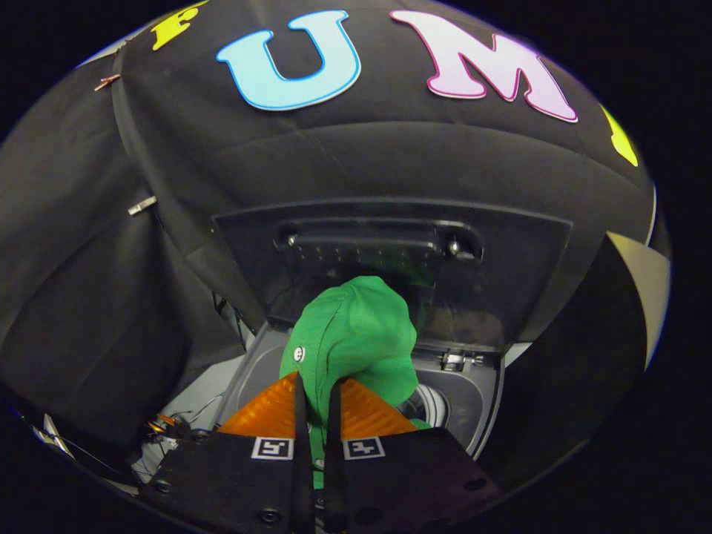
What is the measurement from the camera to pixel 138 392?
2.361 feet

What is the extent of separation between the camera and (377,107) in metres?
0.369

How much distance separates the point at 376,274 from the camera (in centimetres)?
23.3

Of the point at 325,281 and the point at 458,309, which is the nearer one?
the point at 458,309

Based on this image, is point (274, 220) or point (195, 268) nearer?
point (274, 220)

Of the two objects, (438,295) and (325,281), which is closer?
(438,295)

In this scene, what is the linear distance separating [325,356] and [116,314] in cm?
102.7

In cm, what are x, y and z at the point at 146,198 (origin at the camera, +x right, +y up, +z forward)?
(-73.5, 30.2, 59.9)

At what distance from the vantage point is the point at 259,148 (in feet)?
1.569

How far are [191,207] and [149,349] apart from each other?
0.804m

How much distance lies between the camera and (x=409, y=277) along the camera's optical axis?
222 millimetres

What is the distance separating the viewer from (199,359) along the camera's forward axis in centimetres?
109.2

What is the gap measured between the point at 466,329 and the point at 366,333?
17.2 cm

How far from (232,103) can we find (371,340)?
61.8 centimetres

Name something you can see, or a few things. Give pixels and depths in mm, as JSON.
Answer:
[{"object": "green garment", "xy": [360, 334], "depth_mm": 140}]

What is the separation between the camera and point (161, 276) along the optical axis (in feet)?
2.461

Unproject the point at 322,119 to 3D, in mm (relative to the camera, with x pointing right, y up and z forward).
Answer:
(-55, 345, 407)

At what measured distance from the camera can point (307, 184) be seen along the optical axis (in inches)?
20.98
